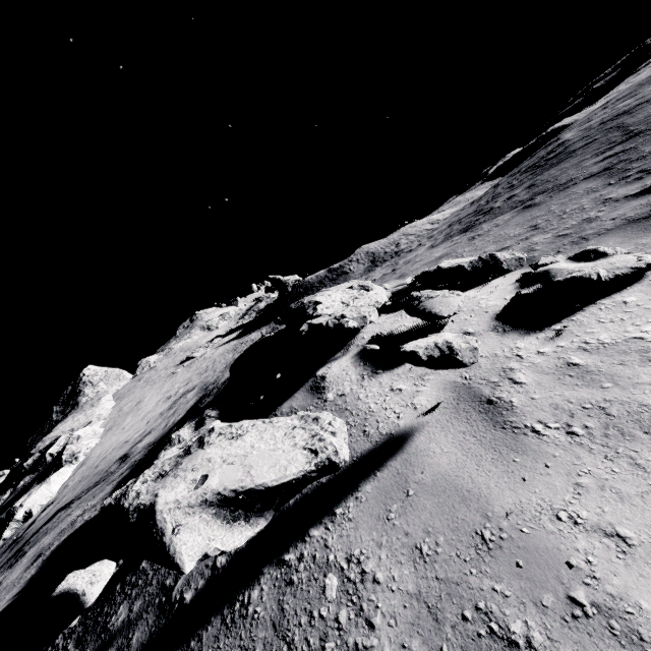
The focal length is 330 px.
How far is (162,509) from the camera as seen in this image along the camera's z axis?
161 cm

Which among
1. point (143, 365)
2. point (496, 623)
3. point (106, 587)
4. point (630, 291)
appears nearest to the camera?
point (496, 623)

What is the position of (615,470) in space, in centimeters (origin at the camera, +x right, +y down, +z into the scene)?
(156, 78, 175)

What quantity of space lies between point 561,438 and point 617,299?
1928mm

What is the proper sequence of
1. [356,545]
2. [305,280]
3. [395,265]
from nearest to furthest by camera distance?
[356,545] → [395,265] → [305,280]

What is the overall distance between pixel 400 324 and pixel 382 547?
3477mm

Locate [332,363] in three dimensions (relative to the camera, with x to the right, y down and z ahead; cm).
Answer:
(10, 59, 501)

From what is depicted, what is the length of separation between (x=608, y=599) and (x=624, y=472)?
0.67 m

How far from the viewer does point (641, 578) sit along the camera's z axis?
133cm

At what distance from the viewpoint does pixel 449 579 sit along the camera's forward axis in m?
1.73

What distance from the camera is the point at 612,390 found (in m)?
2.22

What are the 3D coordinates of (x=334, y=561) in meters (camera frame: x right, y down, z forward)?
(0.06, 1.61, 2.22)

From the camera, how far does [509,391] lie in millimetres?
2676

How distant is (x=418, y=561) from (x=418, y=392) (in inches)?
62.4

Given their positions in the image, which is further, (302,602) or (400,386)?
(400,386)

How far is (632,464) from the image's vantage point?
1740 millimetres

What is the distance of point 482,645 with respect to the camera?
4.75 feet

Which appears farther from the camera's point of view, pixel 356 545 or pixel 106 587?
pixel 106 587

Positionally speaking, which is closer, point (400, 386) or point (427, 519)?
point (427, 519)

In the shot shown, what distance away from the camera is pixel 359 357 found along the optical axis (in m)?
4.73

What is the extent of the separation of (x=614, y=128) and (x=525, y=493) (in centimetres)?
1397

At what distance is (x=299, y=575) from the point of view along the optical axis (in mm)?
2295

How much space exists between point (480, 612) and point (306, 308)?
3625 mm
